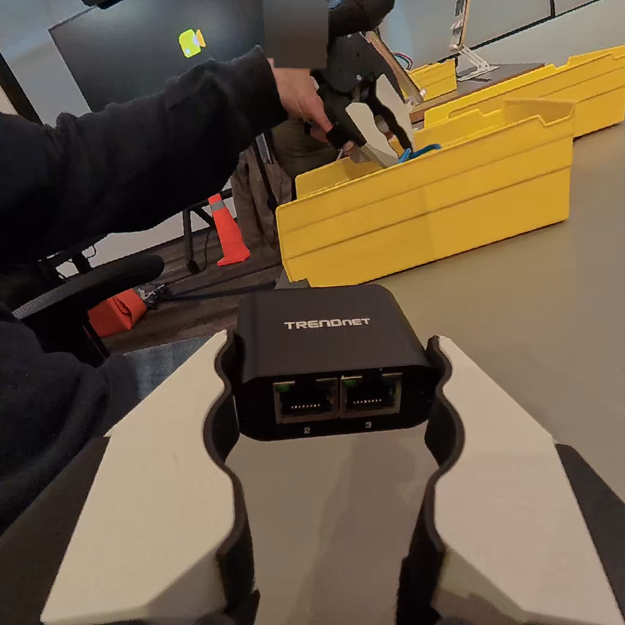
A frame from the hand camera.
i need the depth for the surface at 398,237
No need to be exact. The estimated depth of the surface at 398,237 from the camera is 48 cm.
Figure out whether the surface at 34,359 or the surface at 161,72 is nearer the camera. Comparing the surface at 161,72 and the surface at 34,359, the smaller distance from the camera belongs to the surface at 34,359.
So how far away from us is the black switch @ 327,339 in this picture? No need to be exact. Relative to the camera, the black switch @ 327,339 sits at a depth of 13 cm.
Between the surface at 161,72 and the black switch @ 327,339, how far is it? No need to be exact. The straight-line distance between the black switch @ 327,339 and the surface at 161,72 is 418 cm.
